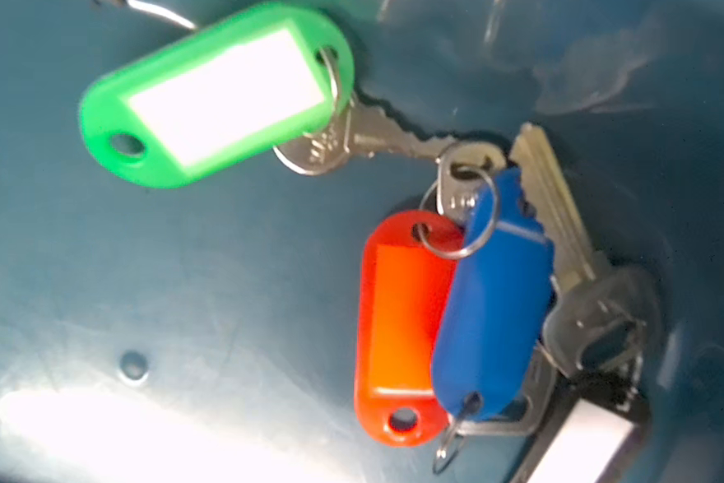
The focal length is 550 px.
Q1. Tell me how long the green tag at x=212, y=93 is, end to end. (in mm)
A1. 48 mm

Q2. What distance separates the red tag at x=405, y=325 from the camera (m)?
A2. 0.112 m

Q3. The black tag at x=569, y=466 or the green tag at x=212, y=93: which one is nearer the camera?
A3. The green tag

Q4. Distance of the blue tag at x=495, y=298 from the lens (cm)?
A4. 10.8 cm

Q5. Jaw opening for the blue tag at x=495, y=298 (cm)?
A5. 2.1 cm

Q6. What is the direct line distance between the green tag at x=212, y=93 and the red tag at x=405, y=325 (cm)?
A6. 5.2 cm

